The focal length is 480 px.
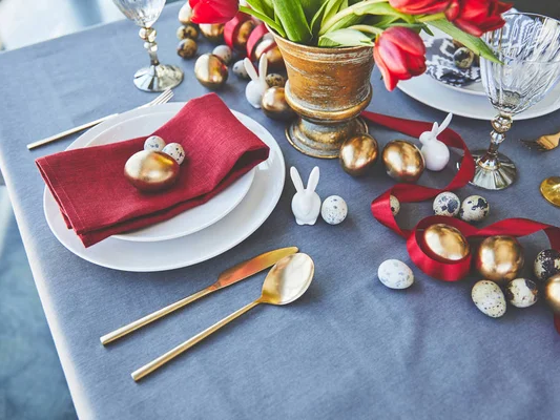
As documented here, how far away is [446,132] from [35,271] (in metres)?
0.49

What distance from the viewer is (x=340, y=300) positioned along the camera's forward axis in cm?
45

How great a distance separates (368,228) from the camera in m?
0.51

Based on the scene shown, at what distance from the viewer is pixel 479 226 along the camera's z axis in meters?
0.51

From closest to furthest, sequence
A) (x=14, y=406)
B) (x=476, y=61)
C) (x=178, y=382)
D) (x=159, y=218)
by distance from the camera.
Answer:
(x=178, y=382), (x=159, y=218), (x=476, y=61), (x=14, y=406)

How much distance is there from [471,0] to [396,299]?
0.26 meters

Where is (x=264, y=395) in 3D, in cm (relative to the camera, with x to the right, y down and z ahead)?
(-1, 15, 39)

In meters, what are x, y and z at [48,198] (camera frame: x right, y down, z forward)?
(-0.24, -0.01, 0.50)

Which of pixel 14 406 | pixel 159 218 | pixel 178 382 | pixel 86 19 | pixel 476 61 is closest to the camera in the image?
pixel 178 382

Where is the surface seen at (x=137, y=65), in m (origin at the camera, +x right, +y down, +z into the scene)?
(-0.22, -0.22, 0.75)

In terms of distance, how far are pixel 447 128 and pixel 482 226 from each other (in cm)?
15

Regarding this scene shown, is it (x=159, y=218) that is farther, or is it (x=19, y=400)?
(x=19, y=400)

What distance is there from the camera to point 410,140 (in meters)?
0.61

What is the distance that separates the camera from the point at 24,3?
188 cm

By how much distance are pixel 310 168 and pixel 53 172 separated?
28 cm

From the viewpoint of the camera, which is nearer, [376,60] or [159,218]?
[376,60]

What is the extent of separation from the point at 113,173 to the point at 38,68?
1.16 ft

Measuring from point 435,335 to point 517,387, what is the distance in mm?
74

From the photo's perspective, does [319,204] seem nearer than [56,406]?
Yes

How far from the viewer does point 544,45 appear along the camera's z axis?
21.4 inches

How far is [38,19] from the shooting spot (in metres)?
1.79

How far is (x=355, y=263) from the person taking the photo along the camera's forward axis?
48cm

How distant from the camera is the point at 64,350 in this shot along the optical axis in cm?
42
